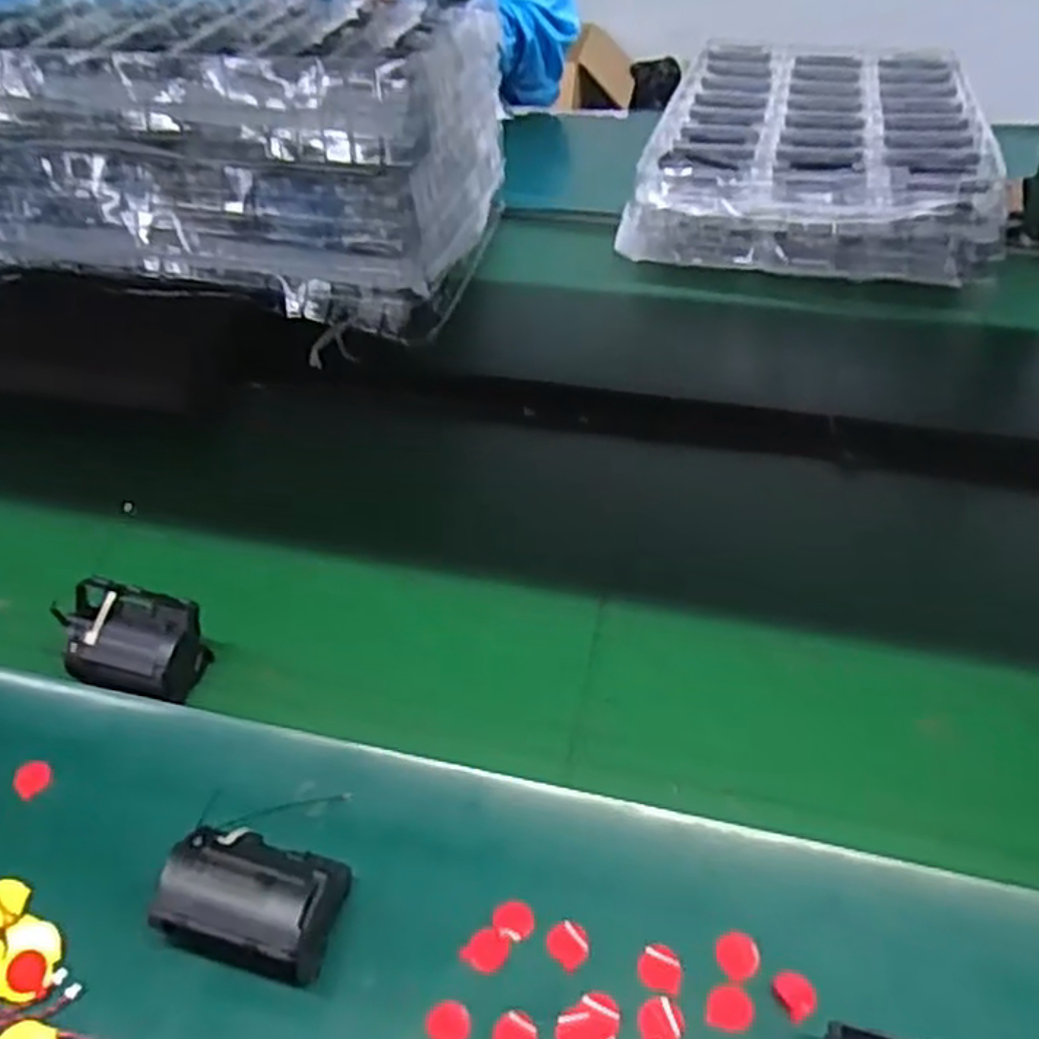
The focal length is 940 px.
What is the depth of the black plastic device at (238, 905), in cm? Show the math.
Opposite edges: (160, 871), (333, 930)
Physical size ≈ 7.4 cm
Size in the image = √((333 - 160)² + (930 - 871)²) = 183 px
Distance = focal length · physical size / size in the image = 940 · 7.4 / 183 = 38.0 cm
